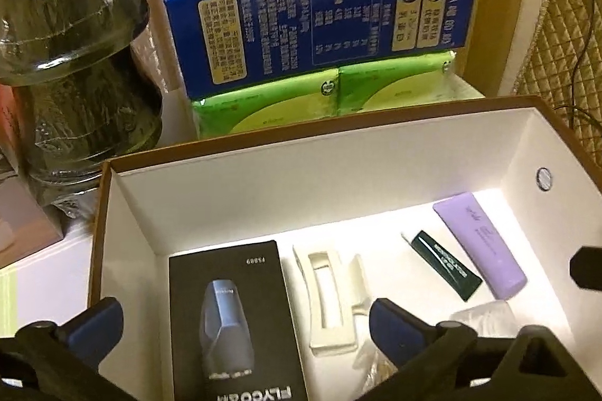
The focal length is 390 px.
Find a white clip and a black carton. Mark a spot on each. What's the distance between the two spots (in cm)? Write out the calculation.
White clip: at (326, 298), depth ≈ 27.3 cm
Black carton: at (236, 325), depth ≈ 24.3 cm
Offset in the image plane ≈ 6.4 cm
Depth offset = 27.3 − 24.3 = 3.0 cm
Total distance = √(offset in the image plane² + depth offset²) = √(6.4² + 3.0²) = 7.1 cm
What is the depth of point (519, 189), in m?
0.303
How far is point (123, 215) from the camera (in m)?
0.264
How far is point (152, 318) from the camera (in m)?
0.271
